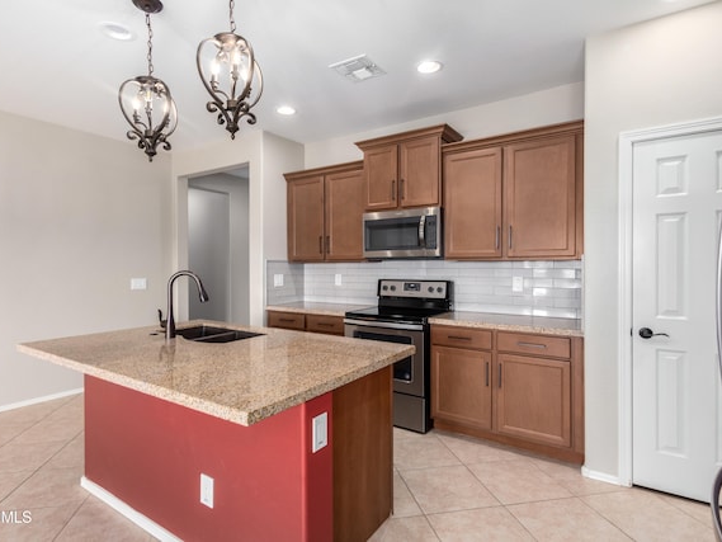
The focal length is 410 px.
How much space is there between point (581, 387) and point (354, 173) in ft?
8.34

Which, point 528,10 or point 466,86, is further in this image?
point 466,86

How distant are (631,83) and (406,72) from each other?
134cm

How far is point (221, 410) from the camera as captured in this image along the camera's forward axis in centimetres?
114

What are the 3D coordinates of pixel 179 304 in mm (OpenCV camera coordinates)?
(-2148, 389, 4744)

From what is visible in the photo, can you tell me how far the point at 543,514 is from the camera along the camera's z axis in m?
2.13

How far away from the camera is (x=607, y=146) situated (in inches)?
95.1

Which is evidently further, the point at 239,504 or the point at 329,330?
the point at 329,330

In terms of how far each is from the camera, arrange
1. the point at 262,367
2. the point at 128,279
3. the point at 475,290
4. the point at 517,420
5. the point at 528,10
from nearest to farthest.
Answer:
the point at 262,367
the point at 528,10
the point at 517,420
the point at 475,290
the point at 128,279

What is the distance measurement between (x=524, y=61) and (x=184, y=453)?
3.03 metres

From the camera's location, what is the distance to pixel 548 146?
2.89 meters

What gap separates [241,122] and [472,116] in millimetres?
2039

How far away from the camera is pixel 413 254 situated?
11.2ft

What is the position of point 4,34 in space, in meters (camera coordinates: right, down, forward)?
(-2.06, -1.36, 2.28)

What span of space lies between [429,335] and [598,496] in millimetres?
1354

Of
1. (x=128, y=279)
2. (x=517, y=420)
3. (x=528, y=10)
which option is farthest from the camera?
(x=128, y=279)

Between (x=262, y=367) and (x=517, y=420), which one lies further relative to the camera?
(x=517, y=420)

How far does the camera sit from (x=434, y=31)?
236 centimetres

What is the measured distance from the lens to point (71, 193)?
12.7 ft

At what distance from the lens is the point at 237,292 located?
234 inches

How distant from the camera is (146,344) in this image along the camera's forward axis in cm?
201

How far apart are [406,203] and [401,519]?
2.29 m

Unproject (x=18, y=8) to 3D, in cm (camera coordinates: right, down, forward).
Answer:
(-177, -136, 205)
